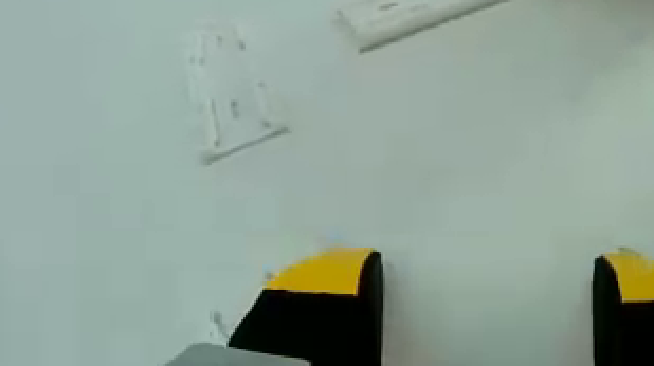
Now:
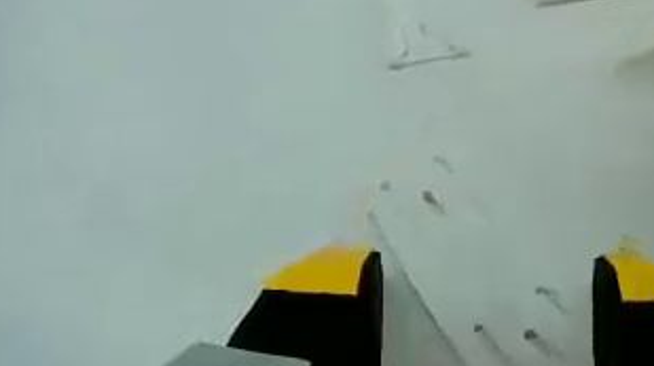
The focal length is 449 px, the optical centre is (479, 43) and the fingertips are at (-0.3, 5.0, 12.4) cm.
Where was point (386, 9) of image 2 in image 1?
[189, 77]
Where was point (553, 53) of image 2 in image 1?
[383, 106]
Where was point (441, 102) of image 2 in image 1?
[263, 193]
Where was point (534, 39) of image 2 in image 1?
[359, 90]
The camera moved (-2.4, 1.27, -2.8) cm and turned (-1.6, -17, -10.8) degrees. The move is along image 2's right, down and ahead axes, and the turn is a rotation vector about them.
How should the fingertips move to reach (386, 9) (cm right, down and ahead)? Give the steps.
In image 1: (189, 77)
Lens distortion: too large to triangulate
Depth ≈ 24.5 cm
Right of the camera = (x - centre x) · depth / focal length = (386 - 479) · 24.5 / 449 = -5.1 cm
Down from the camera = (y - centre y) · depth / focal length = (9 - 43) · 24.5 / 449 = -1.9 cm
Offset = (right, down, depth) - fingertips = (-5.1, -1.9, 24.5) - (-0.3, 5.0, 12.4) = (-4.8, -6.9, 12.1) cm
Is that point where the fingertips would close? no
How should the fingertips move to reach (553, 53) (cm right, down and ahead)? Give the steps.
In image 1: (383, 106)
Lens distortion: small
With the camera's turn undone = (383, 106) rotated by (1.6, 17, 10.8) degrees = (508, 86)
Shift in x = 508 - 553 = -45 px
Pixels from centre = 508 - 479 = 29 px
Depth = (focal length · move right - pixels from centre · move ahead) / shift = (449 · (-2.4) - 29 · (-2.8)) / (-45) = (-1077.6 - (-81.2)) / (-45) = -996.4 / (-45) = 22.1 cm
Right of the camera = (x - centre x) · depth / focal length = (553 - 479) · 22.1 / 449 = 3.6 cm
Down from the camera = (y - centre y) · depth / focal length = (53 - 43) · 22.1 / 449 = 0.5 cm
Offset = (right, down, depth) - fingertips = (3.6, 0.5, 22.1) - (-0.3, 5.0, 12.4) = (3.9, -4.5, 9.7) cm
Is that point where the fingertips would close? no
